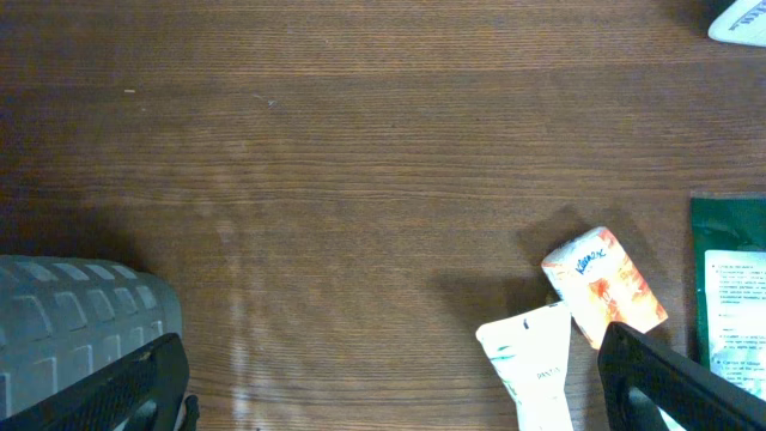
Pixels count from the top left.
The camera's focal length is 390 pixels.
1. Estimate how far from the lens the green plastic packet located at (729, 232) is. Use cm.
Measured from the camera, the green plastic packet located at (729, 232) is 28.8 cm away.
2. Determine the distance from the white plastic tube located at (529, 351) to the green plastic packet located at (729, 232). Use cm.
The straight-line distance between the white plastic tube located at (529, 351) and the green plastic packet located at (729, 232) is 18.1 cm.
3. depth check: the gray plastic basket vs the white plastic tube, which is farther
Between the gray plastic basket and the white plastic tube, the one lying at greater depth is the white plastic tube.
